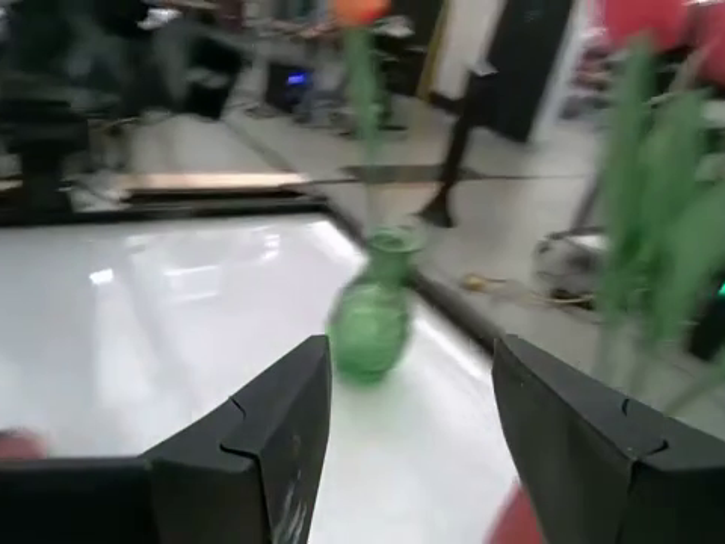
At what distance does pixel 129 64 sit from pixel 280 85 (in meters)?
5.168

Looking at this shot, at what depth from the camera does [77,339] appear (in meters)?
0.416

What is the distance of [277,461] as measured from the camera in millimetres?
63

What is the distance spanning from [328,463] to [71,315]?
272mm

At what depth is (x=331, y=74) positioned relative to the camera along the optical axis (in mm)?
5031

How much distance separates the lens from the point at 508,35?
5379 mm

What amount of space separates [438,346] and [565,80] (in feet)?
19.263

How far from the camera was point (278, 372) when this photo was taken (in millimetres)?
83

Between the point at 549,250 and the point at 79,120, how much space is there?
3196 mm

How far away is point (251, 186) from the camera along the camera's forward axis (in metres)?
0.771

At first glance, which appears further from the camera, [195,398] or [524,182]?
[524,182]

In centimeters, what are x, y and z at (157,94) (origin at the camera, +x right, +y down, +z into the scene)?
(-12.8, -11.1, 30.6)

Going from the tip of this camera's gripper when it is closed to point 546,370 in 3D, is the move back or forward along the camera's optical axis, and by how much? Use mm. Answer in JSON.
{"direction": "back", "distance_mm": 25}

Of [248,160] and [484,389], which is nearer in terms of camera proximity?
[484,389]

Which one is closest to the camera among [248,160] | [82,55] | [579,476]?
[579,476]

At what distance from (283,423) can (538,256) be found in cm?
333.8

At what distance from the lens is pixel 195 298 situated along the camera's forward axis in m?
0.504

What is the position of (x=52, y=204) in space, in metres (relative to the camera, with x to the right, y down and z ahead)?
(-0.363, -0.079, 0.570)

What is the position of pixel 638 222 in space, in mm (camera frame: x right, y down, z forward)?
(100, -18, 175)

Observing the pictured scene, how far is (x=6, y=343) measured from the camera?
39.4 centimetres

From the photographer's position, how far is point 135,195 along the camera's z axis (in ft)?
2.141

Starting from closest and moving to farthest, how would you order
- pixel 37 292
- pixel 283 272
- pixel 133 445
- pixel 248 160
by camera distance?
pixel 133 445
pixel 37 292
pixel 283 272
pixel 248 160

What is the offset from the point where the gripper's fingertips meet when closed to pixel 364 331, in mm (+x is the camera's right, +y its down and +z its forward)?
(-10, 31, 302)

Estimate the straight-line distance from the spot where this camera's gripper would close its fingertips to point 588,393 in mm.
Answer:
41

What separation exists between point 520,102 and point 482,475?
5826 millimetres

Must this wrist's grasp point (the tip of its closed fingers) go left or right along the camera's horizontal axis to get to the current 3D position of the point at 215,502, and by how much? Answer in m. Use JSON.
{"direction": "left", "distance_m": 0.025}

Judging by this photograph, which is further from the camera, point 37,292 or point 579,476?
point 37,292
